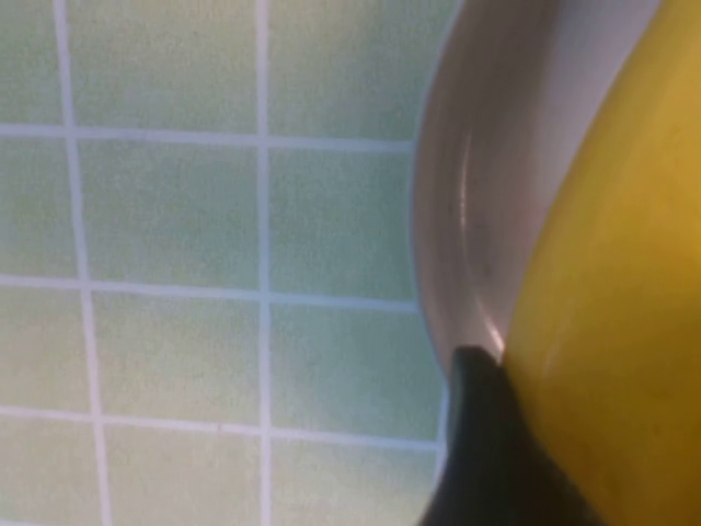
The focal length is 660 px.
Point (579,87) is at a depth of 15.7 centimetres.
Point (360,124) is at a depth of 16.8 centimetres.
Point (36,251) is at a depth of 19.0 centimetres.
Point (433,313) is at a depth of 17.7 centimetres.
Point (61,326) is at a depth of 19.7 centimetres.
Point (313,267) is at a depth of 18.1 centimetres.
